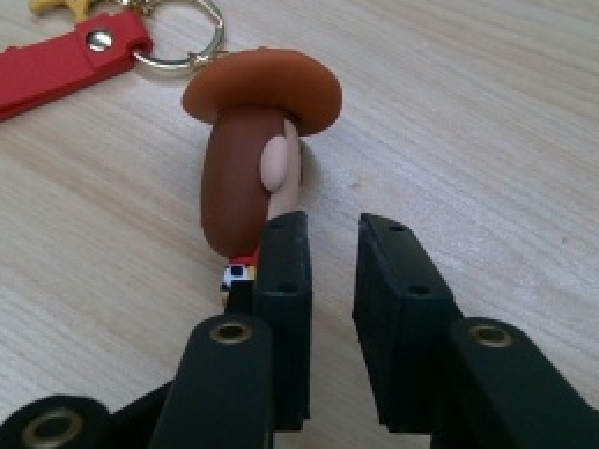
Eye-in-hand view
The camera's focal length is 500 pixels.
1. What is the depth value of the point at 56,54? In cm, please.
13.9 cm
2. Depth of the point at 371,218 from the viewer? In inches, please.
4.0 in
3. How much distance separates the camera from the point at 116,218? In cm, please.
13.1 cm
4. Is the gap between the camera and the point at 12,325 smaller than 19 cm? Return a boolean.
true
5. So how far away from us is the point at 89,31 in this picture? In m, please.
0.141 m
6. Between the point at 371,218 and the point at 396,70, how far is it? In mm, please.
67 mm
